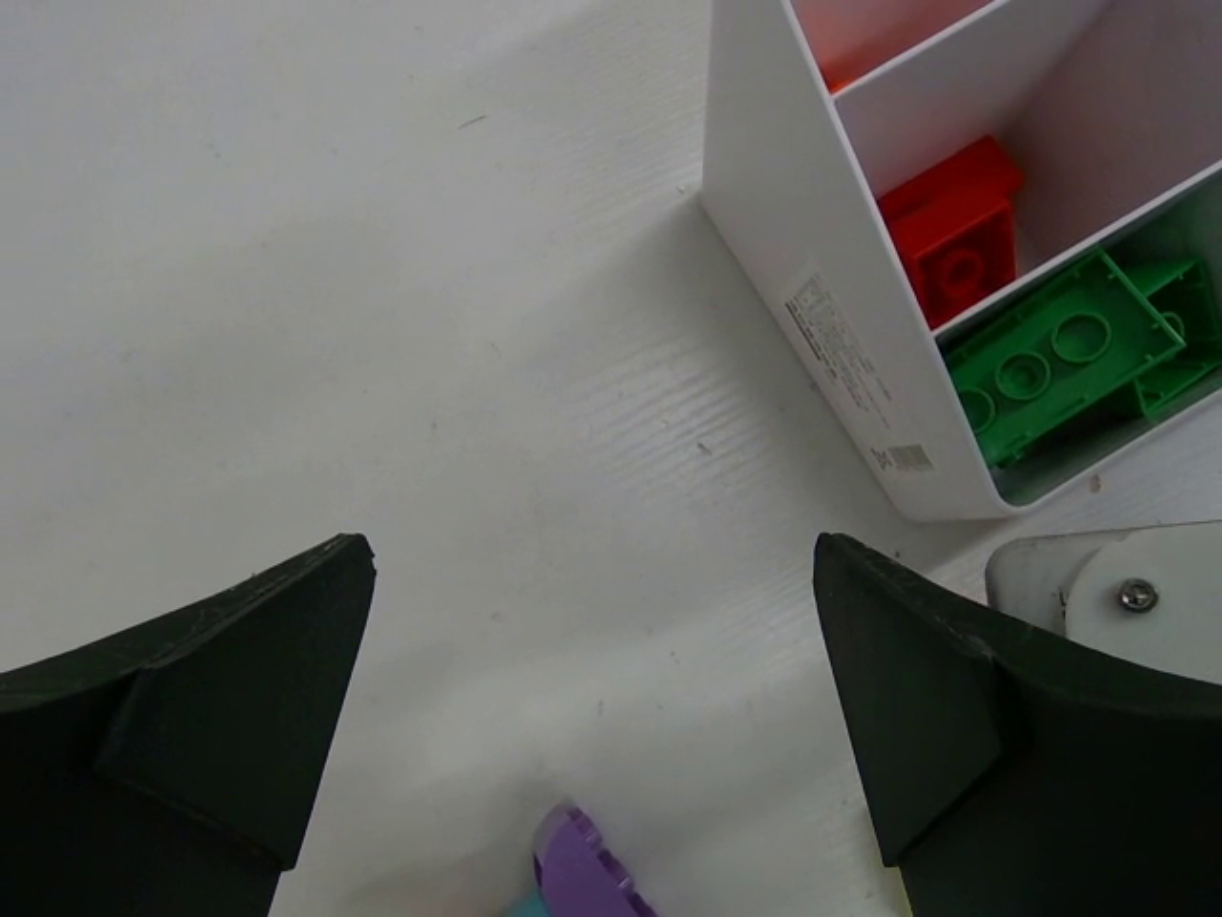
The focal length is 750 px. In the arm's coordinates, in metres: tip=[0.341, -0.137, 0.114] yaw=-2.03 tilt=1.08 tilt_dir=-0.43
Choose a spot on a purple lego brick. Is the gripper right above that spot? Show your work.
Purple lego brick: pixel (583, 879)
Where the gripper would land: (614, 574)
Error right in the image ≈ -0.008 m
Error up in the image ≈ -0.086 m
Image right, in the arm's axes = (cos(yaw), sin(yaw)) = (cos(-2.03), sin(-2.03)) = (-0.443, -0.896)
Image up, in the arm's axes = (-sin(yaw), cos(yaw)) = (0.896, -0.443)
Move = error right · image right + error up · image up = -0.008 · (-0.443, -0.896) + (-0.086) · (0.896, -0.443) = (-0.074, 0.045) m
Goal = tip + move = (0.341, -0.137) + (-0.074, 0.045) = (0.267, -0.092) m
Distance to move = √((-0.074)² + 0.045²) = 0.087 m
Lined up (within 0.02 m)? 0.087 ≥ 0.02, so no
